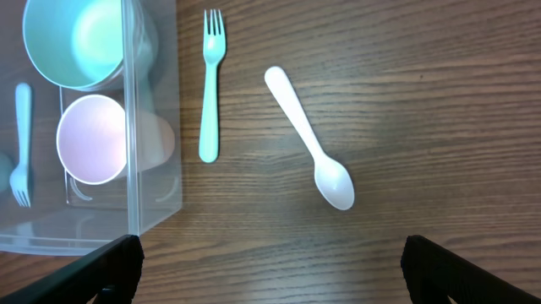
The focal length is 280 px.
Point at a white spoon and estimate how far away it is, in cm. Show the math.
Position in the image: (331, 176)
Endpoints: (265, 73), (349, 207)
Span in the image = sqrt((349 - 265)**2 + (207 - 73)**2) = 158 px
Actual span ~ 15.8 cm
Distance from the camera = focal length * actual span / span in the image = 280 * 15.8 / 158 = 28.0 cm
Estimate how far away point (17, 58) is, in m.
0.352
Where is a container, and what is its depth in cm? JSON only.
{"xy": [81, 214], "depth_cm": 33.1}
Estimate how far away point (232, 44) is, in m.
0.295
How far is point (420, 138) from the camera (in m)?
0.261
